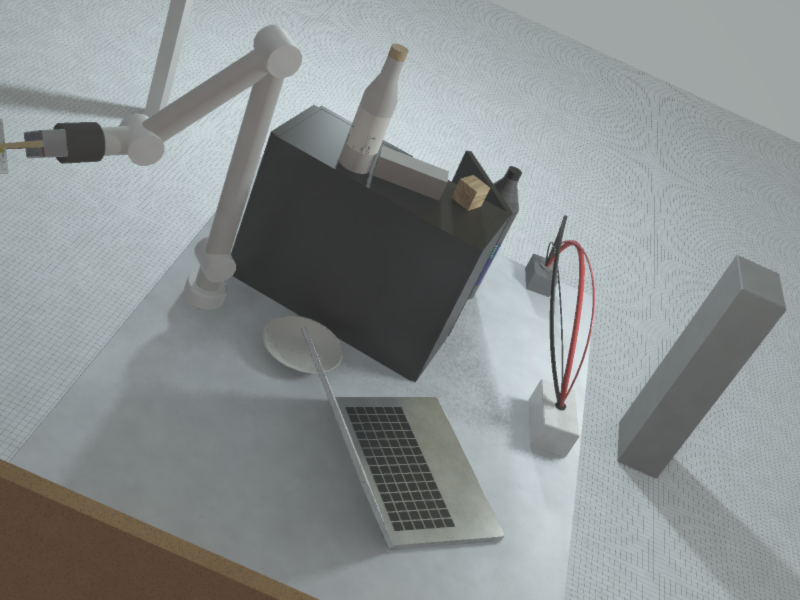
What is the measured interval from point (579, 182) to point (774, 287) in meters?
1.885

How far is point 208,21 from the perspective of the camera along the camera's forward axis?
441.6cm

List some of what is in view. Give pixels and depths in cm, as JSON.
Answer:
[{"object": "plate", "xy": [294, 346], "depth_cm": 180.1}, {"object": "cube", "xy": [470, 192], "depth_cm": 174.9}]

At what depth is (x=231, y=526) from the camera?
144.5 cm

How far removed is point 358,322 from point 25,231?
147.5 centimetres

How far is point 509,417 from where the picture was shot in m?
1.873

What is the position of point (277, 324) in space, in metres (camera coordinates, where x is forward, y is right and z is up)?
(1.809, -0.226, -0.045)

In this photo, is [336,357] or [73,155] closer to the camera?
[73,155]

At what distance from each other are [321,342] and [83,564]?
0.846 metres

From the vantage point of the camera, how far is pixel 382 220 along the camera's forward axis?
5.630ft

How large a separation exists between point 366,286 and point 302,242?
0.471 ft

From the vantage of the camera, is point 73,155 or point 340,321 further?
point 340,321

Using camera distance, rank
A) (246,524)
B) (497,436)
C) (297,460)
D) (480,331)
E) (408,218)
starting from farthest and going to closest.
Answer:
(480,331) > (497,436) > (408,218) > (297,460) > (246,524)

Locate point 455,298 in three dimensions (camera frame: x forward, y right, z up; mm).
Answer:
(1735, 98, 3)

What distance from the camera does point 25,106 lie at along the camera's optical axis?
132.73 inches

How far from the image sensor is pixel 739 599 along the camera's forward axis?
108.72 inches

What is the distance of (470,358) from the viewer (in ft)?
6.473

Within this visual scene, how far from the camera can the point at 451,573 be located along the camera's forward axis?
1.526m
